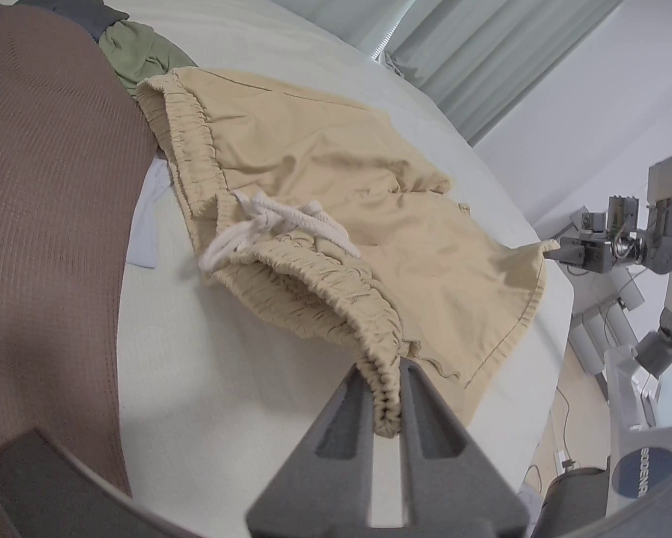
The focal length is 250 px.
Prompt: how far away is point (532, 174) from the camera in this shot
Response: Around 1.657 meters.

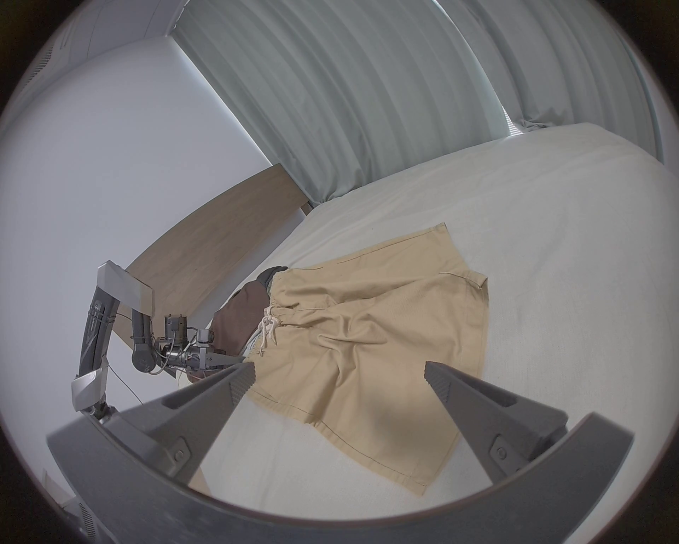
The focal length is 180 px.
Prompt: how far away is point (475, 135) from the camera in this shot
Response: Around 0.678 meters.

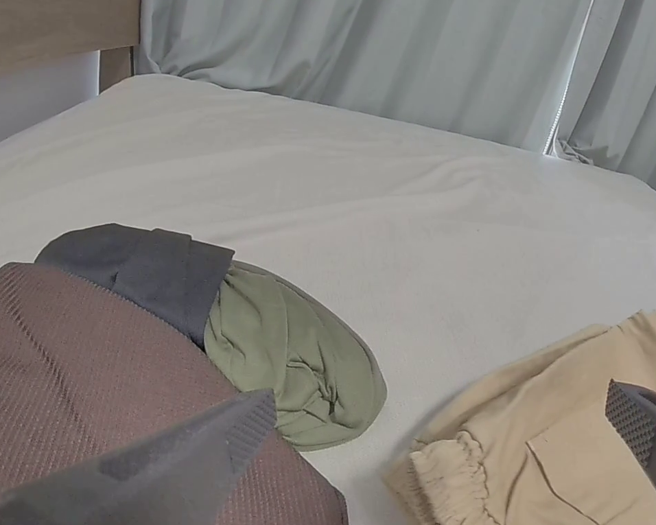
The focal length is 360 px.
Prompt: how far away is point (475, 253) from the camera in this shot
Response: Around 0.412 meters.

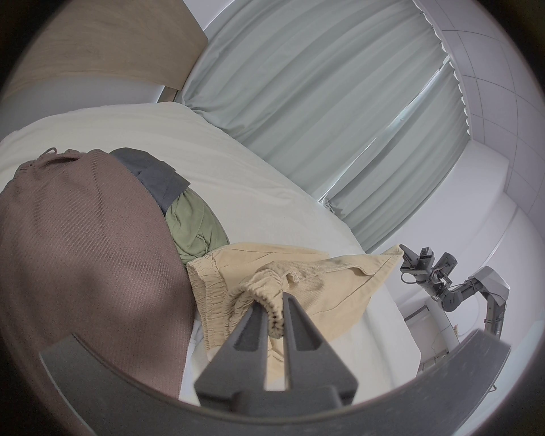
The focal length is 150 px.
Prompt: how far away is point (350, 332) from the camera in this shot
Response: Around 0.281 meters.

